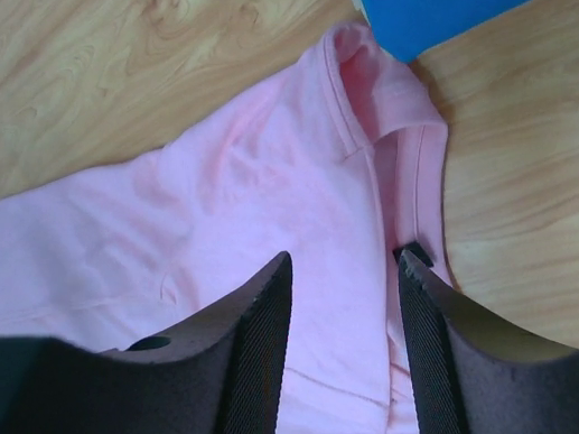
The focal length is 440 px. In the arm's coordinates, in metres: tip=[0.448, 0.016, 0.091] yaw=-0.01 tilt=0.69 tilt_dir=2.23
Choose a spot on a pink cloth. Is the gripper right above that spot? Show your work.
Pink cloth: pixel (178, 247)
Where the gripper would land: (416, 198)
Offset right in the picture: about -0.168 m
Offset up in the picture: about -0.062 m
Picture right, in the arm's axes = (cos(yaw), sin(yaw)) = (cos(-0.01), sin(-0.01)) = (1.000, -0.010)
Picture up, in the arm's axes = (-sin(yaw), cos(yaw)) = (0.010, 1.000)
Move = offset right * picture right + offset up * picture up = -0.168 * (1.000, -0.010) + (-0.062) * (0.010, 1.000) = (-0.169, -0.060) m
Target = tip + move = (0.448, 0.016) + (-0.169, -0.060) = (0.279, -0.044) m
Length of the move = sqrt((-0.169)^2 + (-0.060)^2) = 0.179 m
Lined up (within 0.02 m)? 0.179 >= 0.02, so no
